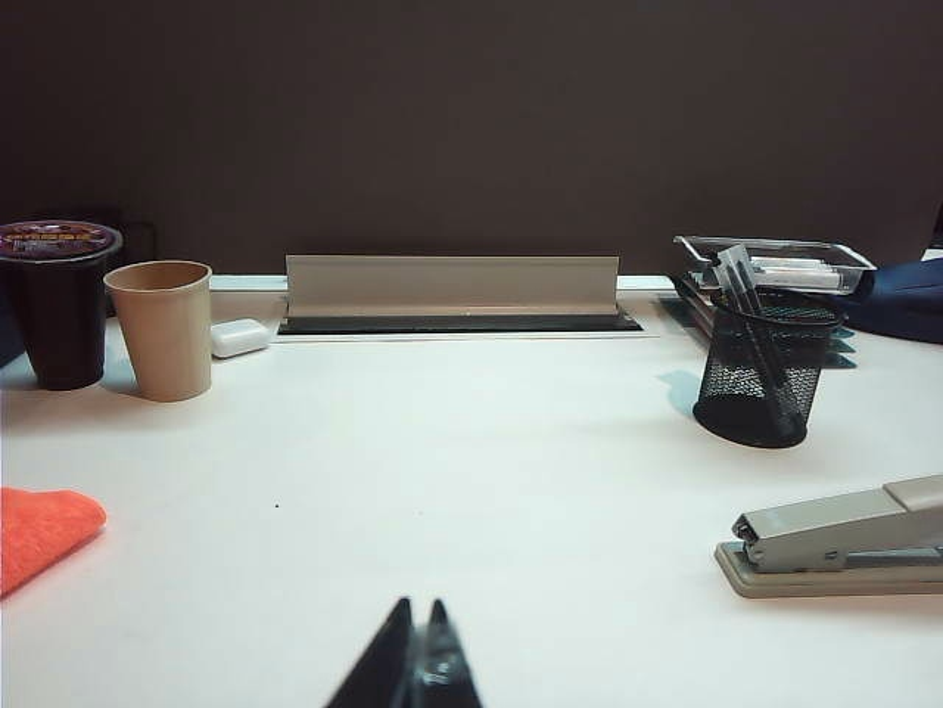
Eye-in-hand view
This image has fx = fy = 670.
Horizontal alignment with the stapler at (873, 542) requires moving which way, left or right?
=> Right.
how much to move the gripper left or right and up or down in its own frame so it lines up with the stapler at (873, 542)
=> Right by 20.9 cm, down by 17.5 cm.
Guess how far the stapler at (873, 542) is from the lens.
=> ~34.9 cm.
